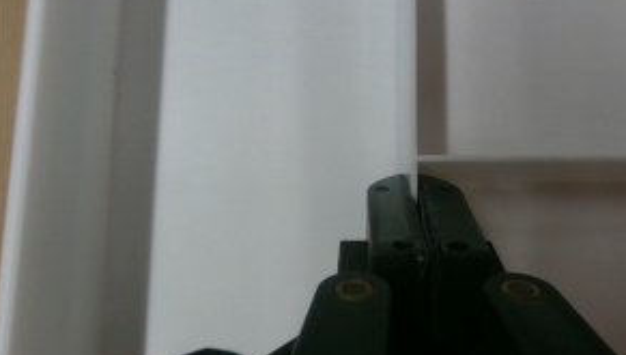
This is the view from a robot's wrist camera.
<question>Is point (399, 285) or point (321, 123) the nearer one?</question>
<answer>point (399, 285)</answer>
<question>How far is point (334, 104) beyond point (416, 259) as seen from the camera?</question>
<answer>13.1 centimeters</answer>
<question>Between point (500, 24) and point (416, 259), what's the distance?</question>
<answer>16.3 centimeters</answer>
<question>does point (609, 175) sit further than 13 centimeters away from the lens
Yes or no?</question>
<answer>yes</answer>
